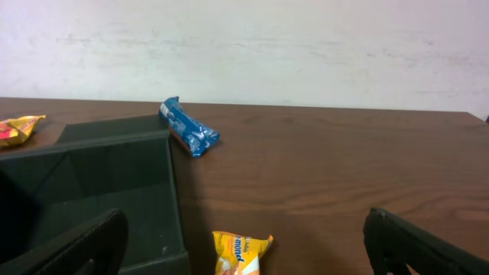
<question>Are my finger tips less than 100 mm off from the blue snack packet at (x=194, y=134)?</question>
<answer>no</answer>
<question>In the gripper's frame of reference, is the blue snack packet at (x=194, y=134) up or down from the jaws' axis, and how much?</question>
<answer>102 mm down</answer>
